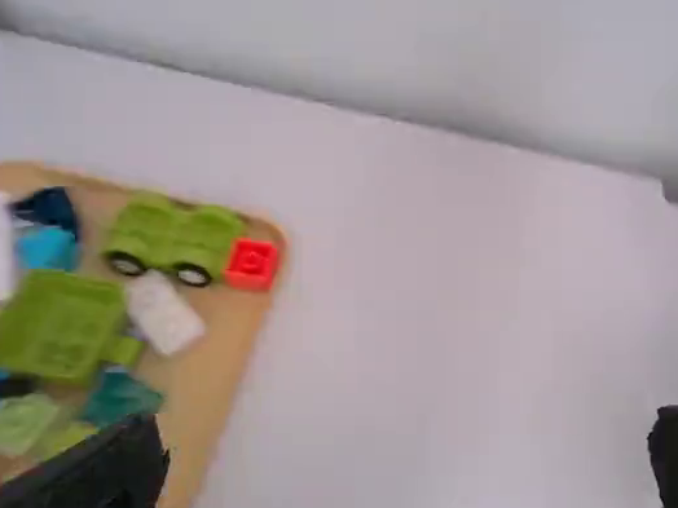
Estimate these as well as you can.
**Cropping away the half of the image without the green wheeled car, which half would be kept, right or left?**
left

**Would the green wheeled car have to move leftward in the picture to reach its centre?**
no

